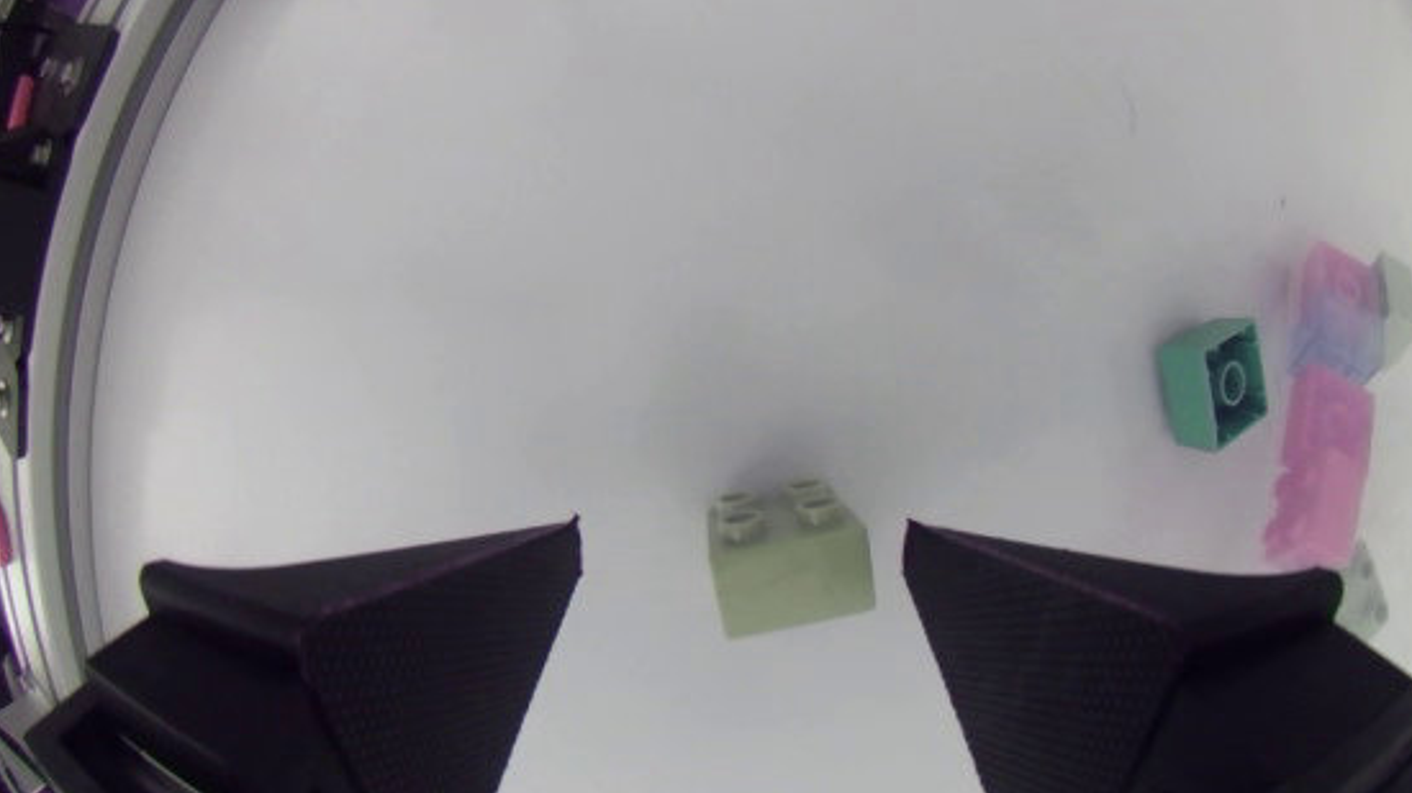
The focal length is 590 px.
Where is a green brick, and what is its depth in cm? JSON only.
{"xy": [792, 571], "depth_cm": 11.0}
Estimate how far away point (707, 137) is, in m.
0.13
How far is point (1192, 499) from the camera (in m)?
0.15
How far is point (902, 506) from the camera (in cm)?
14.3
